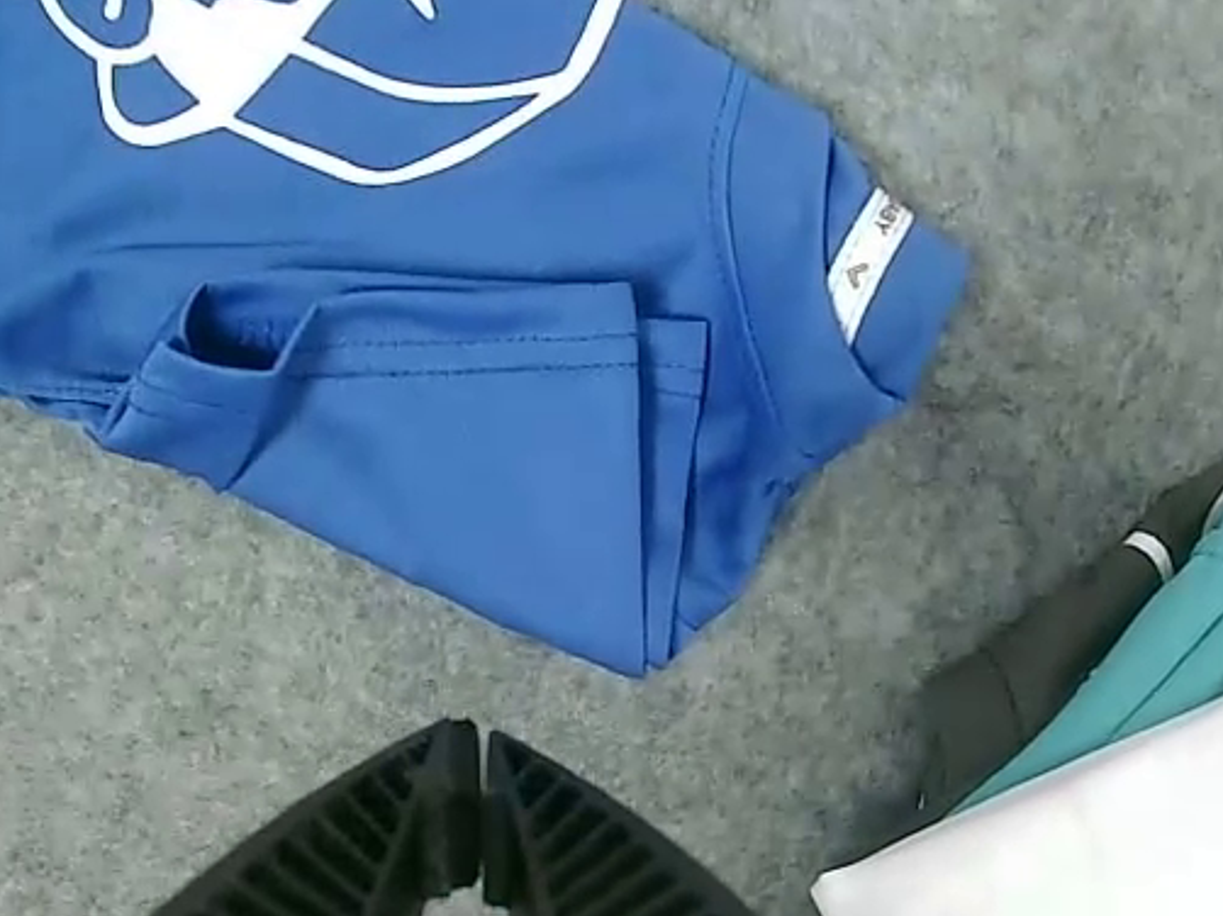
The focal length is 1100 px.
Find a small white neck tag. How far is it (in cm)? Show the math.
Position in the image: (866, 257)
Edge pixels: (835, 315), (891, 203)
Apparent size = √((891 - 835)² + (315 - 203)²) = 125 px
Physical size ≈ 2.7 cm
Distance from the camera = focal length · physical size / apparent size = 1100 · 2.7 / 125 = 23.8 cm
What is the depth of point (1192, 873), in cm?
23.9
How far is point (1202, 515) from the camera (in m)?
0.271
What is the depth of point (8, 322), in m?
0.233
